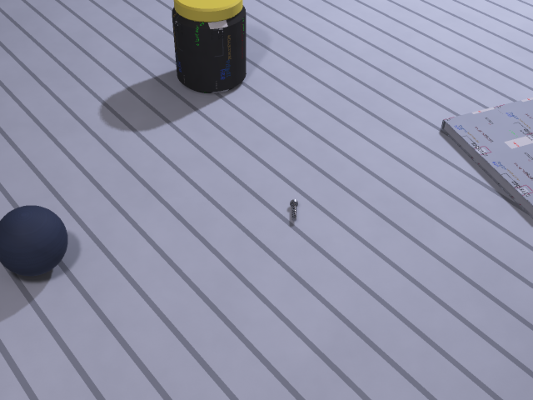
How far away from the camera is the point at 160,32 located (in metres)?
0.87

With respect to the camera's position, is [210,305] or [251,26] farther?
[251,26]

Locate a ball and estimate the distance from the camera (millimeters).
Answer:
[32, 240], 521 millimeters

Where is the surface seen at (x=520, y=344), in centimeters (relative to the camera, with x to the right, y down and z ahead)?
(19.1, 10.9, 51.3)

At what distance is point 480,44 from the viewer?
854 mm

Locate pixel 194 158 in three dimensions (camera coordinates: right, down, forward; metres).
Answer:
(-0.071, -0.041, 0.675)

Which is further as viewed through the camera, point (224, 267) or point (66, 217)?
point (66, 217)

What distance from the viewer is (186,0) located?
0.71 m

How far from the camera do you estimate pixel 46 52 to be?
825 millimetres

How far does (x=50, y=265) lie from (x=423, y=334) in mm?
295

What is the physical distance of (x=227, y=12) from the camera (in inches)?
27.62

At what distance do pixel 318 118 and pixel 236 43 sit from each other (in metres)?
0.12

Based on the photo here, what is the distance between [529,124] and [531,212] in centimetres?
12.8

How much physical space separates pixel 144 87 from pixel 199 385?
39.7 centimetres

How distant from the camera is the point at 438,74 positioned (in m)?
0.80

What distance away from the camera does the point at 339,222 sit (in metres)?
0.61

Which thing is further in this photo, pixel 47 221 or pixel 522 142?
pixel 522 142

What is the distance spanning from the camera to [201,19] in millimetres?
700
